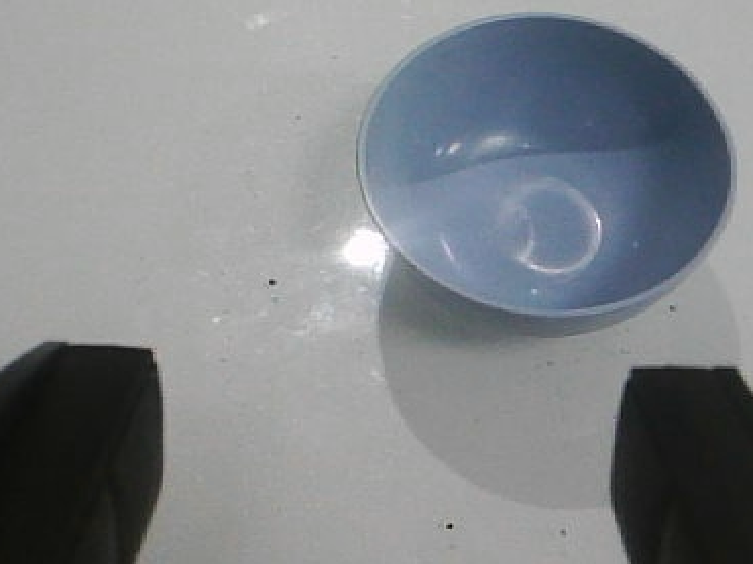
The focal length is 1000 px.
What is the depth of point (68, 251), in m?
0.407
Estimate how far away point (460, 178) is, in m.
0.413
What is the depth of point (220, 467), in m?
0.355
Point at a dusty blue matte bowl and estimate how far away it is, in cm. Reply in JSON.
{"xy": [544, 159], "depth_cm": 41.8}
